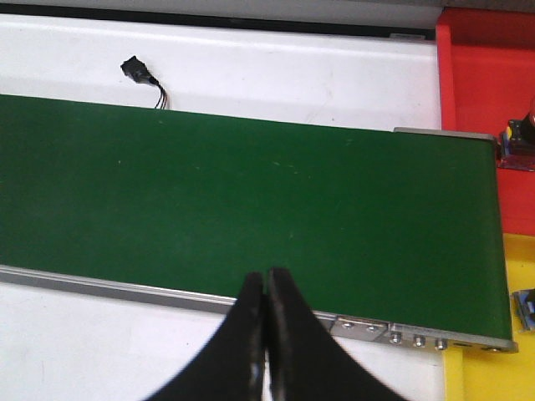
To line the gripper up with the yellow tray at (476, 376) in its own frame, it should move 15.6 cm right and 17.0 cm down.
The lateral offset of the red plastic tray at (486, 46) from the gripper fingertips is 23.4 cm right.
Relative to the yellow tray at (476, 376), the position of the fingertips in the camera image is higher.
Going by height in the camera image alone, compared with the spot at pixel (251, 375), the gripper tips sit higher.
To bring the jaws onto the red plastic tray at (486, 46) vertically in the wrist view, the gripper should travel 6.0 cm up.
